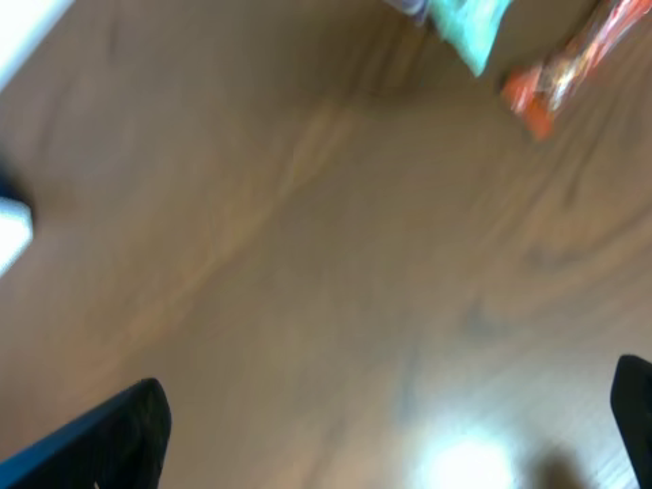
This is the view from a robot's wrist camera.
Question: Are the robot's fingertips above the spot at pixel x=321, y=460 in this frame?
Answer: yes

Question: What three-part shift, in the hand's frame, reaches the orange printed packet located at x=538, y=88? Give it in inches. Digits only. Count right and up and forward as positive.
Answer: [5.2, 1.4, 12.2]

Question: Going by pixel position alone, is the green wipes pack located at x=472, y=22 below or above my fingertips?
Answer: above

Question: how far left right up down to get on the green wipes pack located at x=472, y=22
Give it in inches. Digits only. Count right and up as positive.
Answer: [3.0, 3.4]

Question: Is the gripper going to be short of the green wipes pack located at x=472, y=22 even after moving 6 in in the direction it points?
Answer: yes

